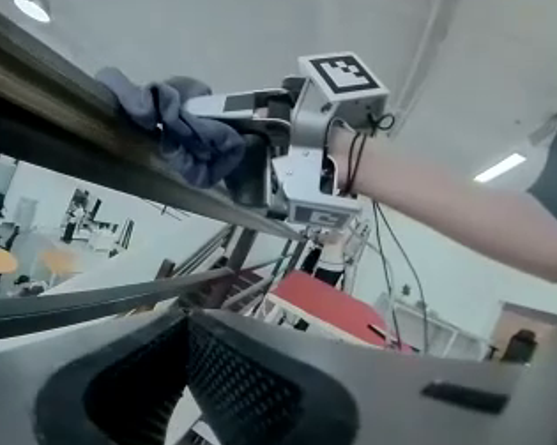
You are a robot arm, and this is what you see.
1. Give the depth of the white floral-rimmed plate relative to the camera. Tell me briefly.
I don't see a white floral-rimmed plate.
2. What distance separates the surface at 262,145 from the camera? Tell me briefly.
The surface at 262,145 sits about 0.8 ft away.
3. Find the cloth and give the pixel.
179,128
